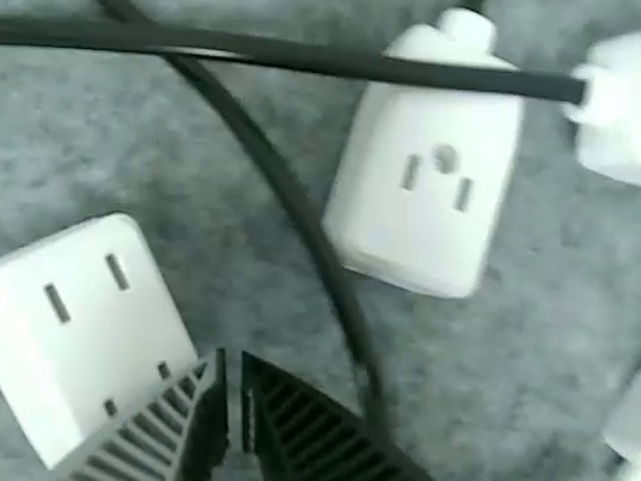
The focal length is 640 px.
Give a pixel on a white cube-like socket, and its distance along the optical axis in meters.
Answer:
(75, 326), 0.116 meters

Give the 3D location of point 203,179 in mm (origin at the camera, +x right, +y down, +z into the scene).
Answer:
(-27, -14, 145)

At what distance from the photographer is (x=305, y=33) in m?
0.15

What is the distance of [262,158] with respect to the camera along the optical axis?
0.453ft

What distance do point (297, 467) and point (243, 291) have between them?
0.06 metres

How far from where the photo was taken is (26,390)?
114mm

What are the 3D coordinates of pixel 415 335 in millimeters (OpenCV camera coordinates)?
(24, 24, 163)

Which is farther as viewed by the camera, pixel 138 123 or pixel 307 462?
pixel 138 123

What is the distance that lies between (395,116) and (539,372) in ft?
0.27

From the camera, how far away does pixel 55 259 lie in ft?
0.38

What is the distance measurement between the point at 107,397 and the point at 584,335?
0.402ft

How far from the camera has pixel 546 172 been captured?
0.16 meters

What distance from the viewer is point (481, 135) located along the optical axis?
140mm

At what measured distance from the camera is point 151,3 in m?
0.14

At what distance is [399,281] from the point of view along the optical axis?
146 millimetres

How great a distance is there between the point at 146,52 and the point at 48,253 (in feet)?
0.15

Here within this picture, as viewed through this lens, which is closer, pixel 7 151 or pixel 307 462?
pixel 307 462
